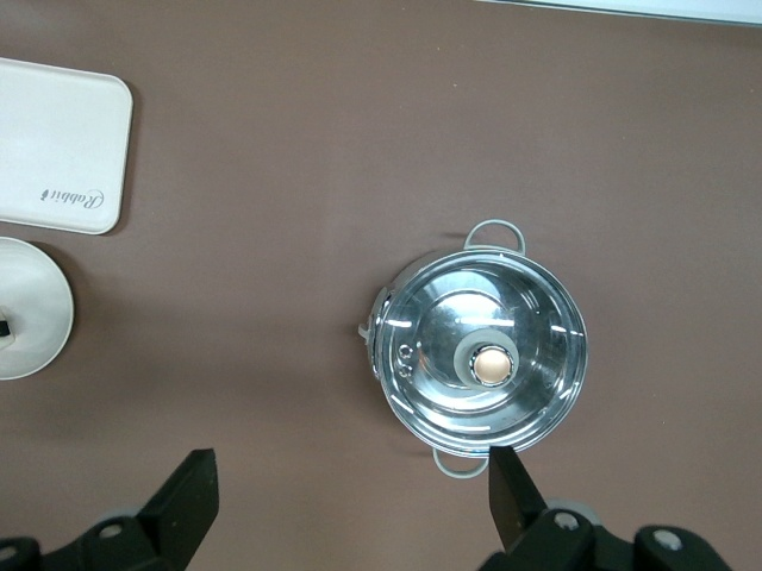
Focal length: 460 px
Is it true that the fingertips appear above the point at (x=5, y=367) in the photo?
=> no
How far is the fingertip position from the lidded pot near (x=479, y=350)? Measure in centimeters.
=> about 34.1 cm
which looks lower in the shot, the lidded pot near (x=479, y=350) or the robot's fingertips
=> the robot's fingertips
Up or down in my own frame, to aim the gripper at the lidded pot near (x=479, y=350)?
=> down
